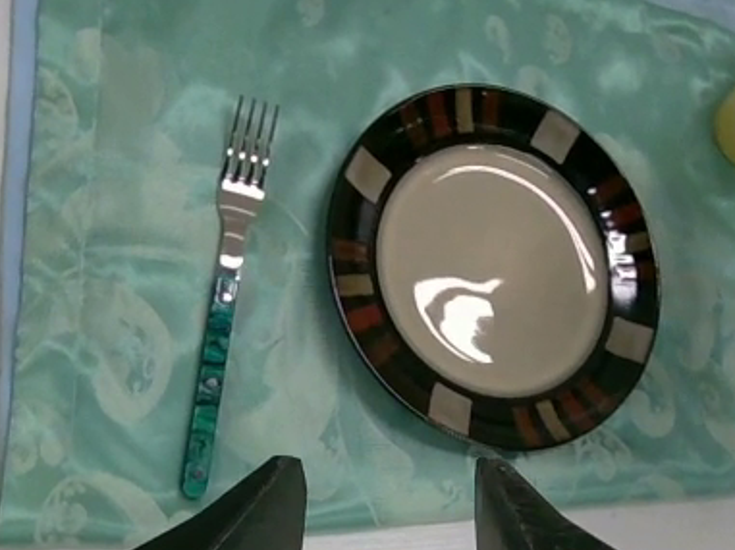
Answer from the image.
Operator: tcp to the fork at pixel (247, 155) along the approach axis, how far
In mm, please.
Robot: That'd be 279 mm.
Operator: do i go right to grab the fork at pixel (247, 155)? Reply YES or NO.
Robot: NO
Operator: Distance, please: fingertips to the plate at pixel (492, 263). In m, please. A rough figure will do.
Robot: It measures 0.33 m.
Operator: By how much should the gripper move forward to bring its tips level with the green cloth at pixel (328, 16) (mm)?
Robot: 370 mm along the approach axis.
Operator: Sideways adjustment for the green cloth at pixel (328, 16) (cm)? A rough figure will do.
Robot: Approximately 4 cm to the left.
